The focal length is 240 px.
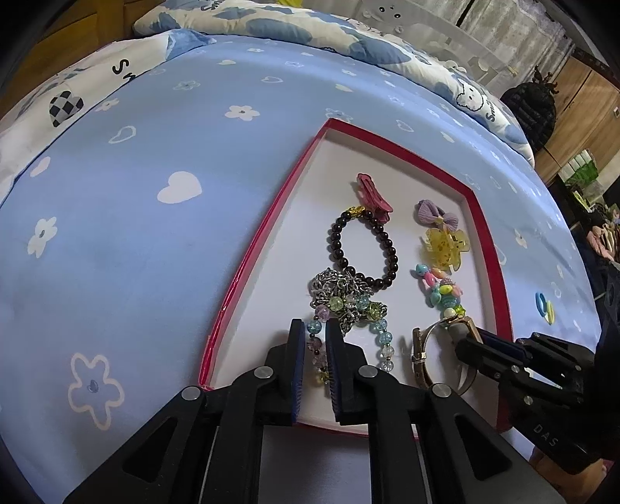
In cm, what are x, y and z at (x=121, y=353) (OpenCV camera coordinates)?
(-10.6, 4.8, 9.3)

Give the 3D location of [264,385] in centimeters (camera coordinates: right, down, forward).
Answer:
(-1.6, 3.9, 7.0)

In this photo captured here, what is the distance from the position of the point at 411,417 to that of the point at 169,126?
1.036 ft

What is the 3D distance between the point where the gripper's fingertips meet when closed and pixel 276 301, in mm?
27

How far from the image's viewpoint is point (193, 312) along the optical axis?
4.78 inches

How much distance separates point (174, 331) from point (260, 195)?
0.120 meters

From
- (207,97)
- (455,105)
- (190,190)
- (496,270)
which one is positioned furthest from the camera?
(455,105)

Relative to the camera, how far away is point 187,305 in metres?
0.122

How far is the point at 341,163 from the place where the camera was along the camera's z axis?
237 mm

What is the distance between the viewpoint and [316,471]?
9.2 centimetres

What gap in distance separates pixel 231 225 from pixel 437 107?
0.745m

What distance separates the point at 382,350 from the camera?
0.141 meters

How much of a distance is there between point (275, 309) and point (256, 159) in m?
0.144

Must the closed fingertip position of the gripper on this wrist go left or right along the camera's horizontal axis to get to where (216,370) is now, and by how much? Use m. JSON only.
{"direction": "left", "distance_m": 0.050}

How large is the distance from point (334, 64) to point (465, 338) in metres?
0.670

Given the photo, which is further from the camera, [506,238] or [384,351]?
[506,238]

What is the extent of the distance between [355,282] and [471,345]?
95 millimetres

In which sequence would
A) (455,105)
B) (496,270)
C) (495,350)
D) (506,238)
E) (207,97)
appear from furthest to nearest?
(455,105)
(506,238)
(207,97)
(496,270)
(495,350)

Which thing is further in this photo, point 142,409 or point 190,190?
point 190,190

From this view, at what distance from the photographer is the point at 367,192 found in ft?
0.684

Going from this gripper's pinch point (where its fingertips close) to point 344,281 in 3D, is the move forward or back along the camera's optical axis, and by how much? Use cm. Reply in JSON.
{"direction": "forward", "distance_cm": 2.3}

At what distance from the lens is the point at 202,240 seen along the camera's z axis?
0.146 m

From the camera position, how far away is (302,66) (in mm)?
391

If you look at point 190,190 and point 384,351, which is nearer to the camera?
point 384,351

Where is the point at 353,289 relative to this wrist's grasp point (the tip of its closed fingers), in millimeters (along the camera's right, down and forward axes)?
(26, -19, 21)

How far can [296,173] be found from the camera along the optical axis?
0.171 meters

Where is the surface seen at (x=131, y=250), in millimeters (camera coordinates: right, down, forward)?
(-121, -10, 126)
